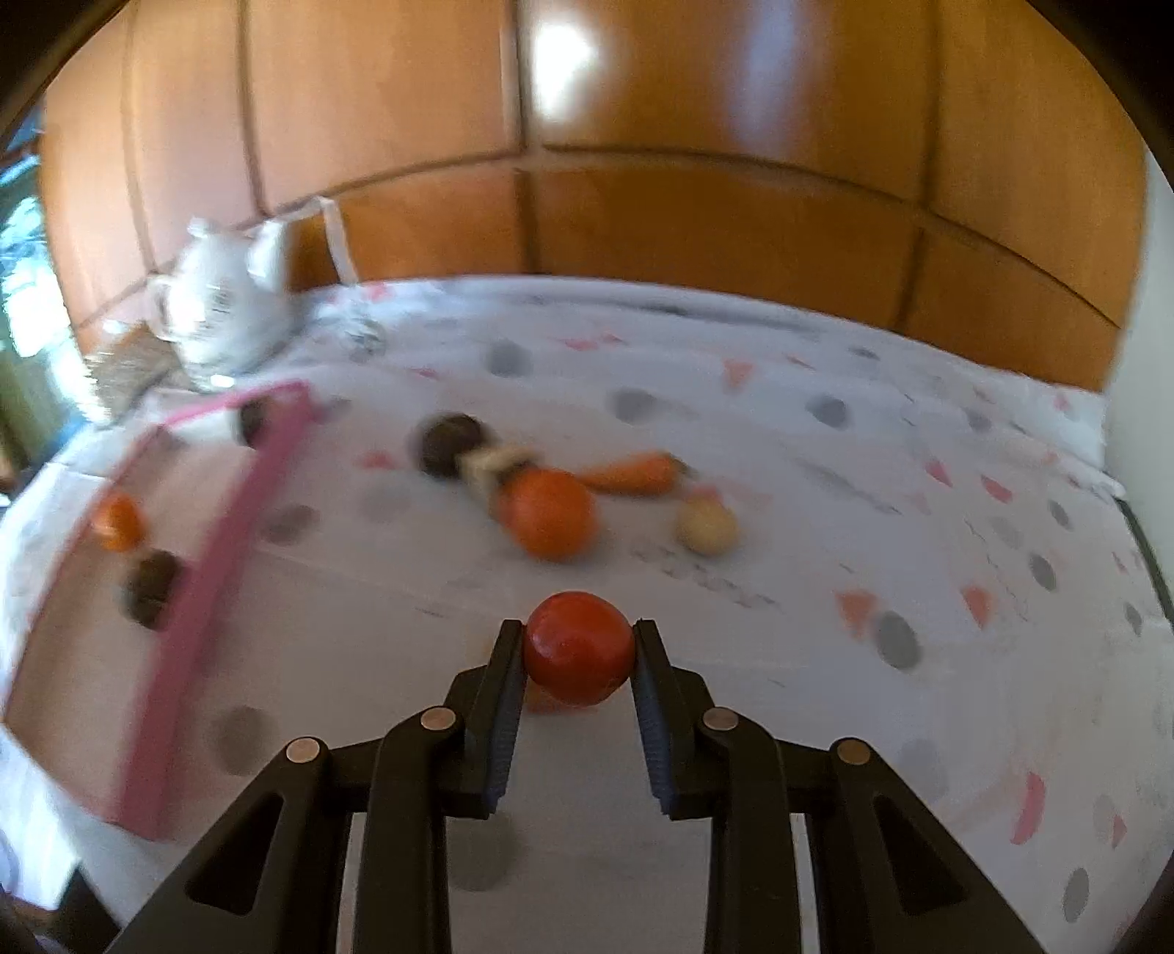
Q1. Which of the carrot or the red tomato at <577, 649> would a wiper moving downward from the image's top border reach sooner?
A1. the carrot

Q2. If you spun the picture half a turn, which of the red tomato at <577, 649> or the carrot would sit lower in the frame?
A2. the carrot

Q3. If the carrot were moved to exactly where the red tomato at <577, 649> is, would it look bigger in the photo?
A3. yes

